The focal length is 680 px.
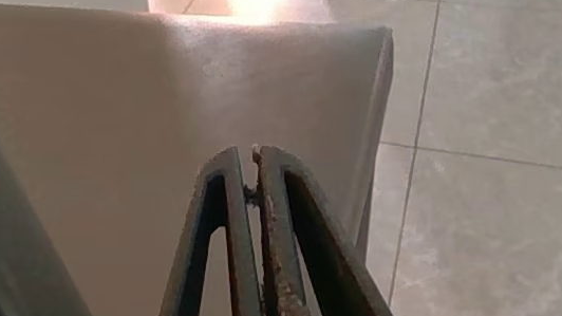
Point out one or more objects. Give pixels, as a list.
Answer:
- seat (155, 114)

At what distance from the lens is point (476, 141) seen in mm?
1330

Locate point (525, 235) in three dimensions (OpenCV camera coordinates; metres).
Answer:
(0.388, 0.126, 1.137)

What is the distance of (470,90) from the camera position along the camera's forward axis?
4.791 ft

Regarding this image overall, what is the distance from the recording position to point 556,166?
50.14 inches

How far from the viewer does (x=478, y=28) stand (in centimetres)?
165.0

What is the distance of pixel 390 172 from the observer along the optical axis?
1254mm

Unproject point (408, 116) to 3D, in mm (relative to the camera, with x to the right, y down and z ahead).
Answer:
(247, -79, 1390)

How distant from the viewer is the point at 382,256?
109.5 cm

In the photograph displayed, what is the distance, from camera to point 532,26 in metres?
1.65

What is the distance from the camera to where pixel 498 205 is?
1195 millimetres
